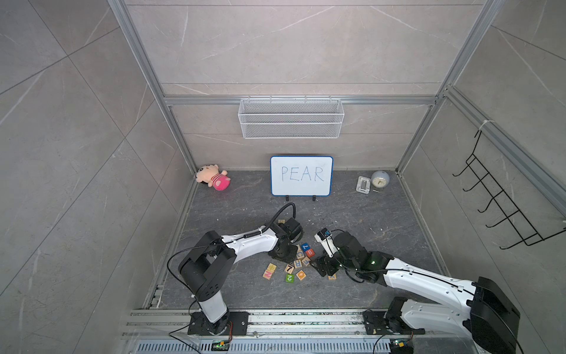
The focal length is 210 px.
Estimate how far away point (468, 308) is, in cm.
42.8
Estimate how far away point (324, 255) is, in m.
0.723
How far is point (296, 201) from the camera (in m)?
1.089
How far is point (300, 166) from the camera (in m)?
1.034
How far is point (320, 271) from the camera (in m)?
0.720
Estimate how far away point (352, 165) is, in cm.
126.7
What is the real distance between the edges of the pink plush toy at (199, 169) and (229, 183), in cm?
17.3
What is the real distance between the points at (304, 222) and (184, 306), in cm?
58.1
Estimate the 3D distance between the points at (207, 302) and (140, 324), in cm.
43.7
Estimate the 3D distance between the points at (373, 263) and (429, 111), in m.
0.790
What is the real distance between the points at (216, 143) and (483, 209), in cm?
115.1
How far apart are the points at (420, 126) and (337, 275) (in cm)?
80.7
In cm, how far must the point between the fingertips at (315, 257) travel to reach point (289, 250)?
10.9
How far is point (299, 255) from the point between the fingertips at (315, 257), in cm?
11.0
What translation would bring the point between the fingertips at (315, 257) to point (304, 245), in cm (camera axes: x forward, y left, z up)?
12.0, 3.6, 1.5
